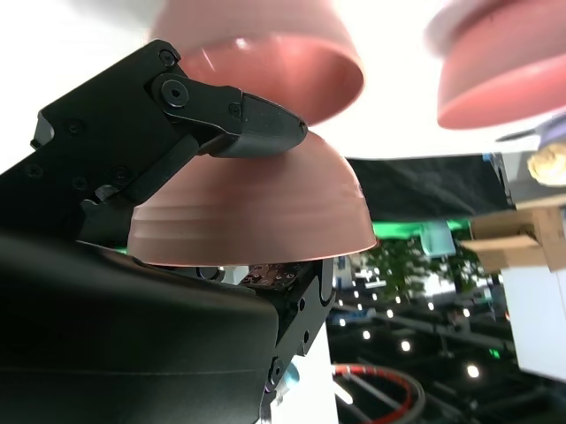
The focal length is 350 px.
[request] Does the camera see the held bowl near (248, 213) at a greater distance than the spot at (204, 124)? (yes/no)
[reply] yes
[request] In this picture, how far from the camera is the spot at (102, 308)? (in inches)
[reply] 2.2 inches
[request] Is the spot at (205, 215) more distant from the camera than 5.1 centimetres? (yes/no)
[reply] yes
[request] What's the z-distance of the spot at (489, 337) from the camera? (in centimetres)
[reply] 373.1 centimetres
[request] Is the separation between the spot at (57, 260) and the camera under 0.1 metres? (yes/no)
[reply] yes
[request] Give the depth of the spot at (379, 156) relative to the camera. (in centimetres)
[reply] 59.5 centimetres
